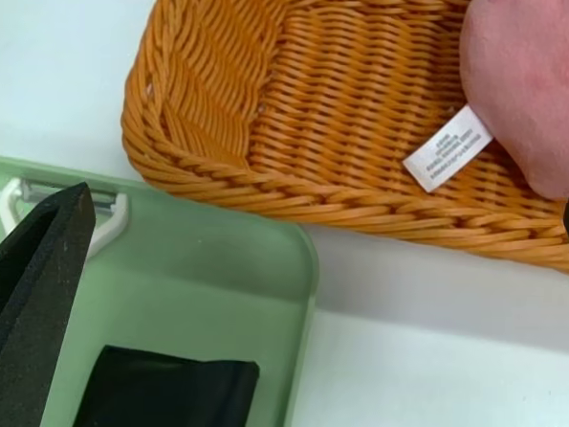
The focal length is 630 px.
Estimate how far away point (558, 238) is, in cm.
21.5
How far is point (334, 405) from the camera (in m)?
0.29
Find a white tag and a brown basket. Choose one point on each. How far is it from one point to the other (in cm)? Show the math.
White tag: pixel (457, 143), depth: about 29.5 cm
Brown basket: pixel (292, 88), depth: about 32.9 cm
Difference in the image plane: about 8.4 cm
Depth difference = 32.9 - 29.5 = 3.4 cm
Distance = sqrt(difference in the image plane^2 + depth difference^2) = sqrt(8.4^2 + 3.4^2) = 9.1 cm
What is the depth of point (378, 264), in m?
0.32
